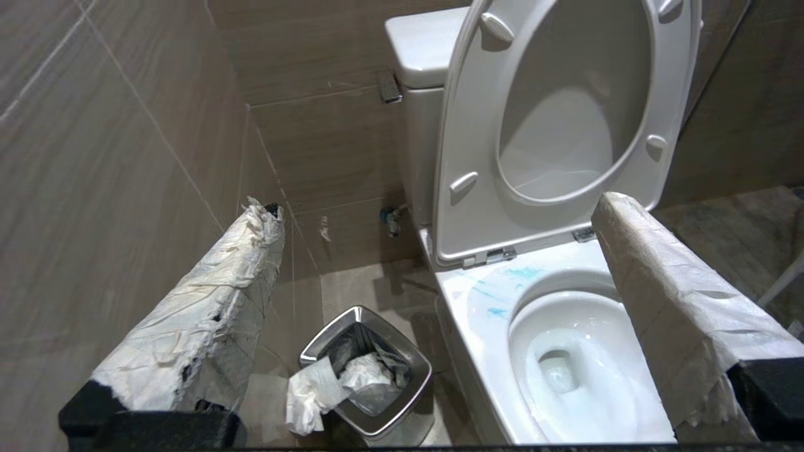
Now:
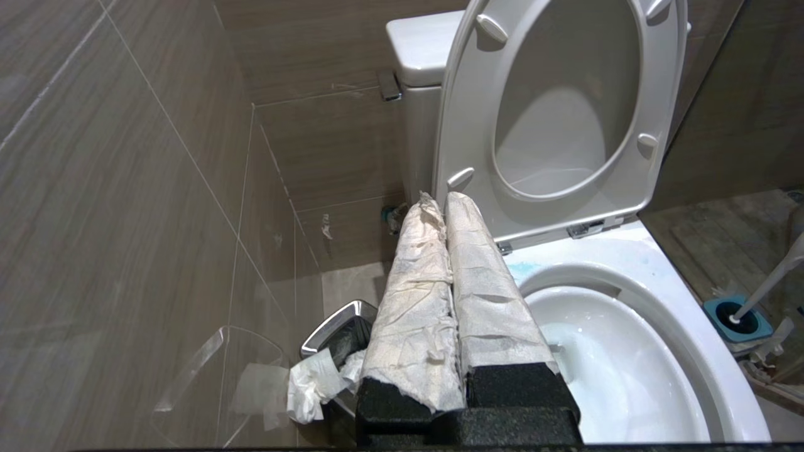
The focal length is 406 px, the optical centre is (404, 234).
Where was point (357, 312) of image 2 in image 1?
[357, 319]
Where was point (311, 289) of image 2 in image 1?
[310, 291]
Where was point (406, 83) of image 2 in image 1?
[406, 84]
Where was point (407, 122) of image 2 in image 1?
[408, 125]
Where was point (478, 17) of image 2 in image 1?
[483, 16]
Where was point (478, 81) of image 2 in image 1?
[482, 83]
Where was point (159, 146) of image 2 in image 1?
[146, 157]
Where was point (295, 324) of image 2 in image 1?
[293, 330]
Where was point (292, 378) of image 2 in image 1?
[291, 389]
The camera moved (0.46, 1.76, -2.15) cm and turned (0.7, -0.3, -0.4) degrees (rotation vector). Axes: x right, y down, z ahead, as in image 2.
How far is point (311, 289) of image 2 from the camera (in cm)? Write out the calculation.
Match in image 1: (310, 291)
Lens distortion: small
Corrected for the turn = (310, 291) rotated by (-0.7, 0.3, 0.4) degrees = (312, 295)
Shift in y = 295 - 289 = 6 px, too small to triangulate
Depth by eye ≈ 107.9 cm
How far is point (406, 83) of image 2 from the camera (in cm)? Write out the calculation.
Match in image 1: (406, 84)
Lens distortion: small
Corrected for the turn = (406, 84) rotated by (-0.7, 0.3, 0.4) degrees = (409, 90)
Shift in y = 90 - 83 = 7 px, too small to triangulate
Depth by eye ≈ 55.0 cm
